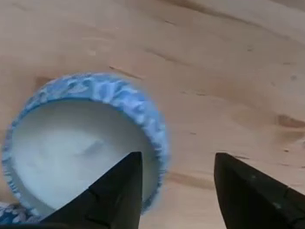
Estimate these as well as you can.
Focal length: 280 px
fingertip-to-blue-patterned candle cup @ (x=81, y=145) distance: 0.040 m
